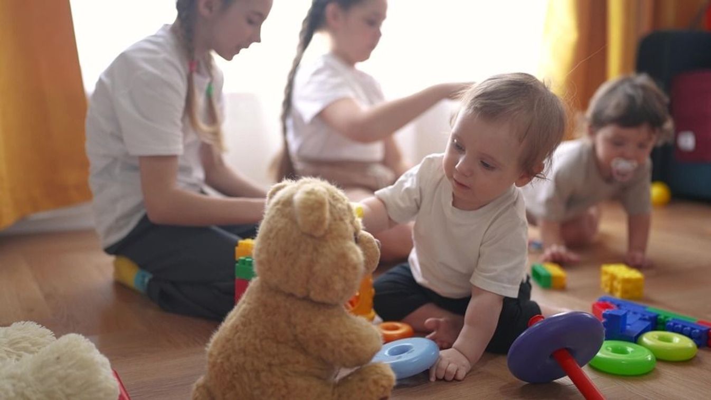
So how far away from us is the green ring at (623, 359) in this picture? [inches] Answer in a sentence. From where the picture was taken, the green ring at (623, 359) is about 54.3 inches away.
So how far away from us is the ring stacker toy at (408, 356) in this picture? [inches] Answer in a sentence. From where the picture was taken, the ring stacker toy at (408, 356) is about 52.7 inches away.
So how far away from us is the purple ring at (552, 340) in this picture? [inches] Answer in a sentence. From where the picture was taken, the purple ring at (552, 340) is about 50.1 inches away.
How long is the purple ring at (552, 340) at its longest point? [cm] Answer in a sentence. The length of the purple ring at (552, 340) is about 12.8 centimetres.
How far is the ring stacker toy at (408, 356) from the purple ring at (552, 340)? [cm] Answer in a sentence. Measured in 3D, the distance from the ring stacker toy at (408, 356) to the purple ring at (552, 340) is 18.8 centimetres.
